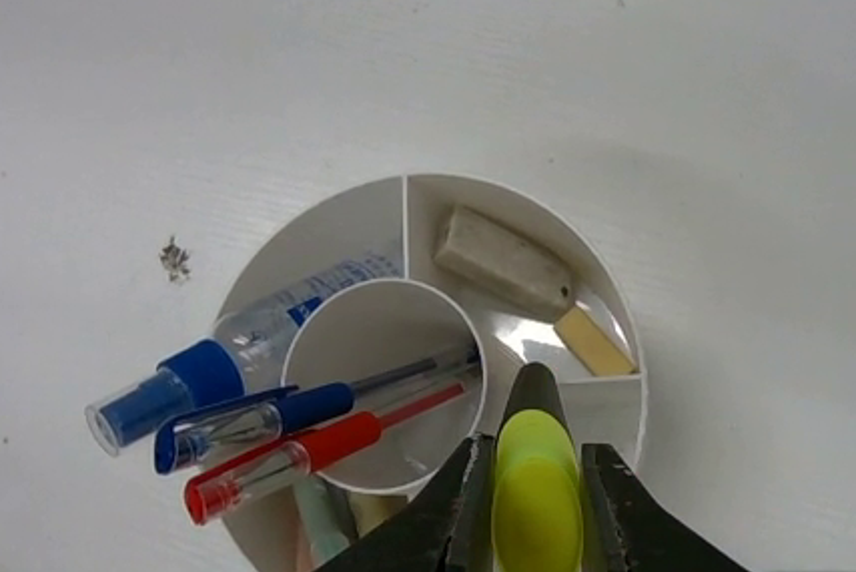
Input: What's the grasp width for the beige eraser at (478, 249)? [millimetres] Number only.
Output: 22
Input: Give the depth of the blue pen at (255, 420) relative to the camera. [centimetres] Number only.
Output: 21.1
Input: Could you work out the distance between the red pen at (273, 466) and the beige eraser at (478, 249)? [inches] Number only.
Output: 4.0
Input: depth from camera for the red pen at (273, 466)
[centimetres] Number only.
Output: 20.7
